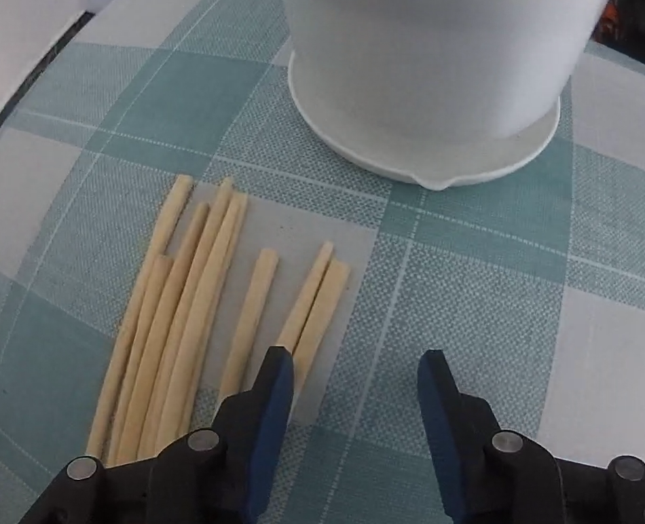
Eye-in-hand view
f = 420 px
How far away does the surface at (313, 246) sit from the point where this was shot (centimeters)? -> about 14.7 centimeters
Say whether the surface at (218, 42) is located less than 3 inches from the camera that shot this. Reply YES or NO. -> NO
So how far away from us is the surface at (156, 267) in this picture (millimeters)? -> about 147 millimeters
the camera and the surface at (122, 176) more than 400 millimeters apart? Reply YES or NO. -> NO
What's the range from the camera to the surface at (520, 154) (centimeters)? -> about 13.4 centimeters
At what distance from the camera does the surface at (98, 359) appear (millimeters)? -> about 136 millimeters
